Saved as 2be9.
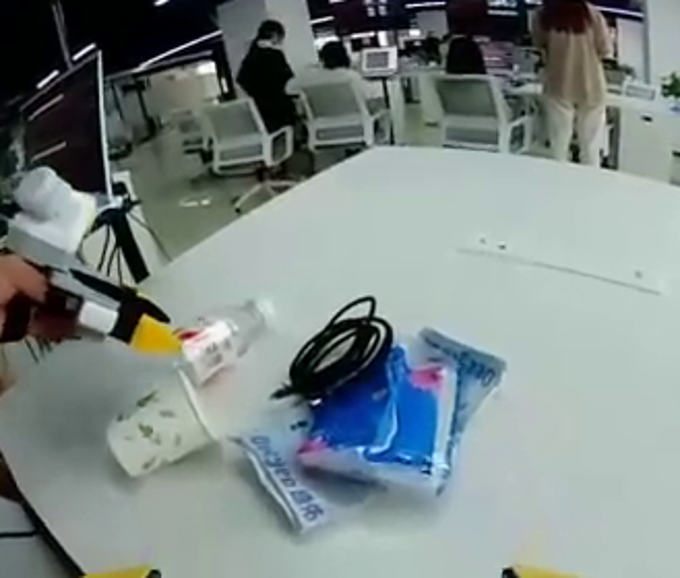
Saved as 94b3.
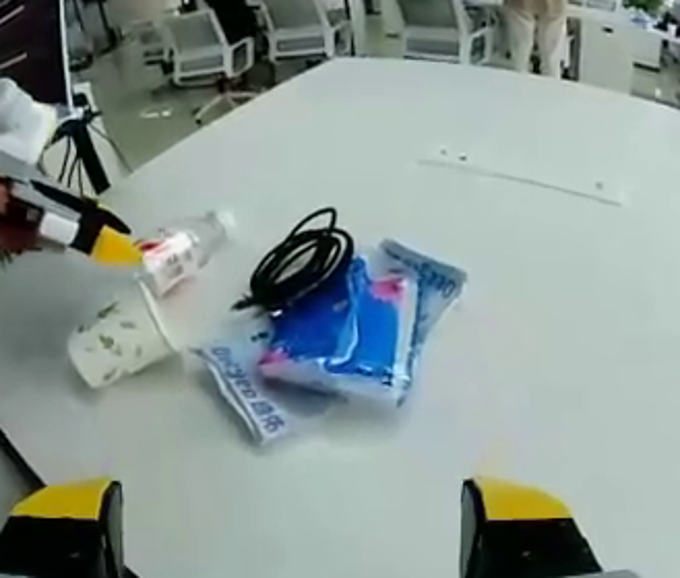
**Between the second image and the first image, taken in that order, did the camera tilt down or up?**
Up.

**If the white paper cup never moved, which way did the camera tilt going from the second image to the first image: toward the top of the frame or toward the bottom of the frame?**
Toward the top of the frame.

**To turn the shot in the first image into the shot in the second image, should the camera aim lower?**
Yes.

